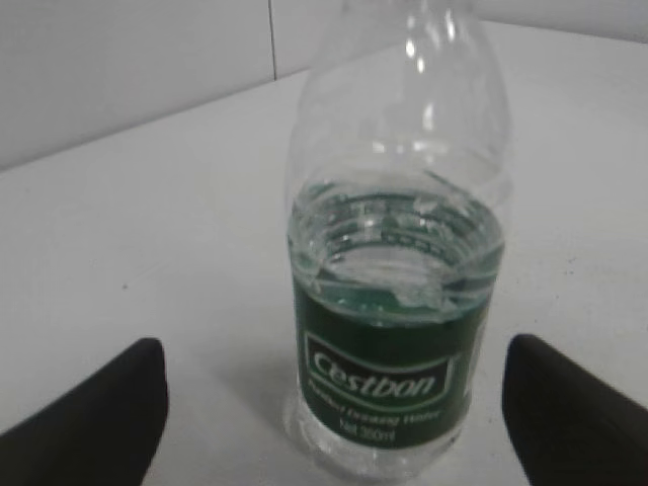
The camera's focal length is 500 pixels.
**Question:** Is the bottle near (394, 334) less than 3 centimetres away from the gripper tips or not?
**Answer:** Yes.

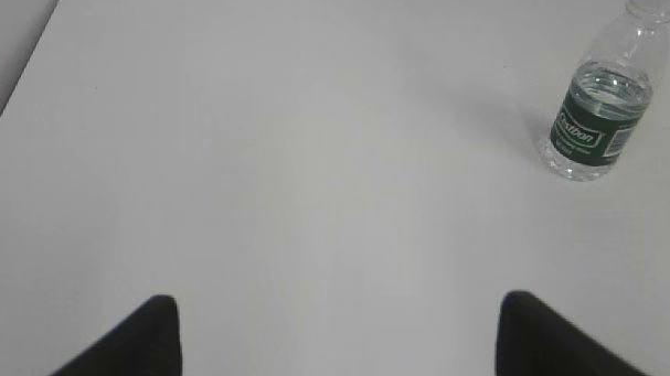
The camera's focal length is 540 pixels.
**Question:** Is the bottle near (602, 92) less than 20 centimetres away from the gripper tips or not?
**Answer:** No.

